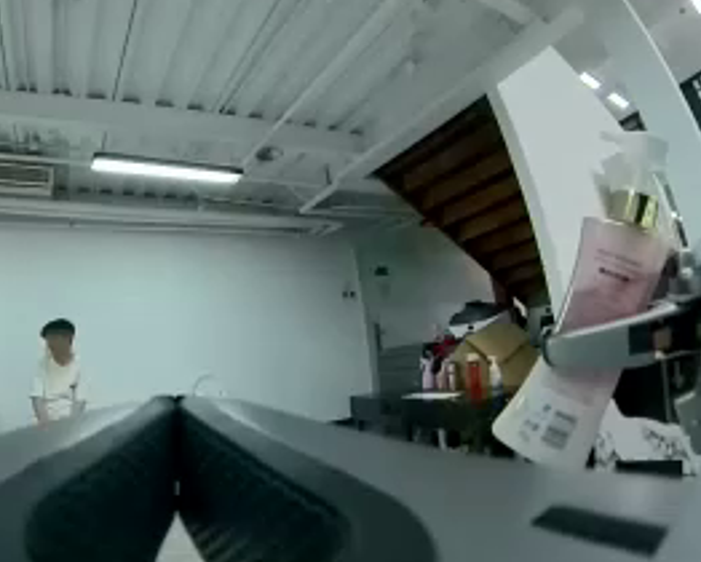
- Tell me how far into the scene pixel (199,234) sits, measured from the camera. Give it in metres. A rough figure will do. Answer in a sentence.
- It's about 4.0m away.
- Has pixel (472,223) got more than 2m of space between it and the camera? Write 1 for yes and 0 for no.
- 1
- How far is pixel (359,365) beyond pixel (512,199) as seen from the camera (metres)? A rough figure will do. Answer in a sentence.
- It's 1.0m farther away.
- In this picture, how far from the camera is pixel (191,215) (metres)? A rough figure will do. Tell me briefly.
- 3.5m or so.
